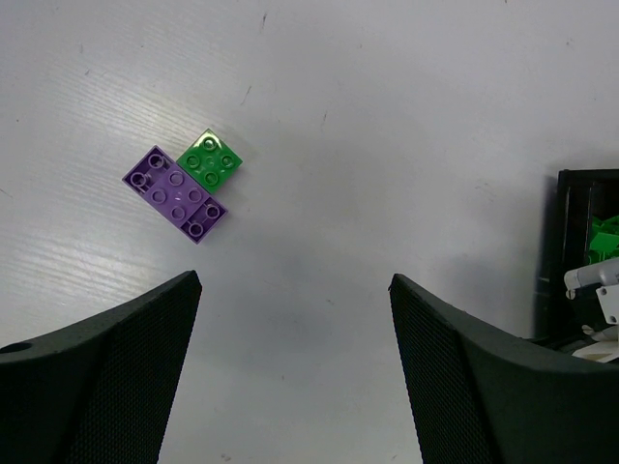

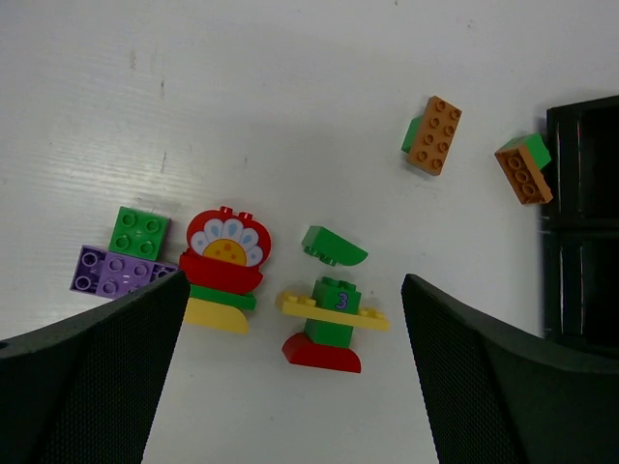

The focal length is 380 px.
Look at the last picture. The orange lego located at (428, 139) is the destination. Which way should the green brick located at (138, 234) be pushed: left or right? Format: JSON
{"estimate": "right"}
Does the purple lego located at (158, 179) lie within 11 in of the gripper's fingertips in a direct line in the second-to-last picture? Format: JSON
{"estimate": true}
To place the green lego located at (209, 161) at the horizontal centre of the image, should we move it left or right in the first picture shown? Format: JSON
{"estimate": "right"}
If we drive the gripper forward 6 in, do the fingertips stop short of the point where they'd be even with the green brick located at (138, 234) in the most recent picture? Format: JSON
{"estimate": false}
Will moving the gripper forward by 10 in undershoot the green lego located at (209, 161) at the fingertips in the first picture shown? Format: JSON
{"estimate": false}
